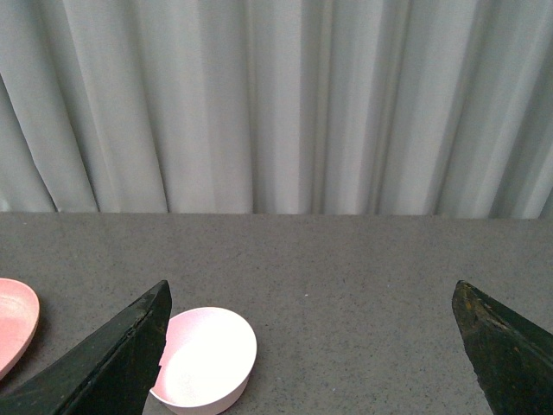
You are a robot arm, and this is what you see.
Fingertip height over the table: 292 mm
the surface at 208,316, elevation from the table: 34 mm
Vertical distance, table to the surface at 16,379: 0 mm
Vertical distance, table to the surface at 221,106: 215 mm
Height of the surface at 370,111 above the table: 203 mm
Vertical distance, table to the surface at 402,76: 257 mm
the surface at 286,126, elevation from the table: 176 mm
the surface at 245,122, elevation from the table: 184 mm
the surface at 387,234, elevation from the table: 0 mm
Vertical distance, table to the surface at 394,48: 303 mm
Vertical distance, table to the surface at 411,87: 240 mm
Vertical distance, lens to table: 363 mm
